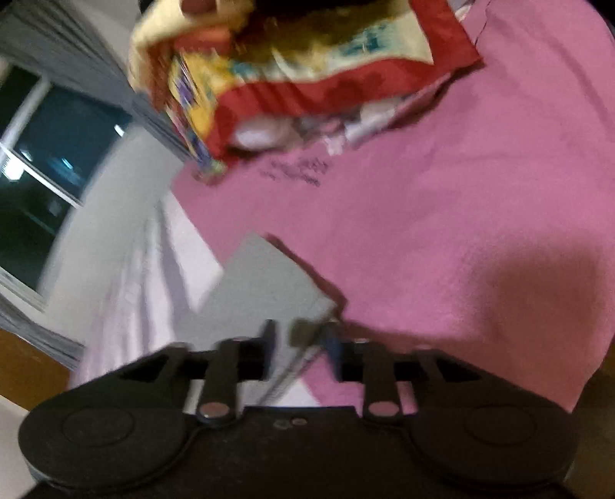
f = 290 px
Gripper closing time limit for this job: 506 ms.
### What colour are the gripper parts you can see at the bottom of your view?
They are black.

### Need to know the nearer one: the bedcover at x=442, y=215 or the red-and-yellow patterned blanket at x=308, y=69.
The bedcover

### Does the camera see the point at x=293, y=142 at a greater distance than the point at x=491, y=181?
Yep

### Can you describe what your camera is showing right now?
I see a tilted view of a pink cloth with a folded grey cloth on it, a bundle of colourful patterned fabric at the top, a window on the left, and my dark gripper along the bottom.

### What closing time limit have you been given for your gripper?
My gripper closing time limit is 506 ms.

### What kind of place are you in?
I'm indoors, in a room with a curtained window, and it looks dark outside.

### Compared with the point at x=136, y=316, is the point at x=486, y=145 farther from the camera?
Nope

### distance camera the point at x=482, y=361
Roughly is fine. Write numbers in words.
Four inches

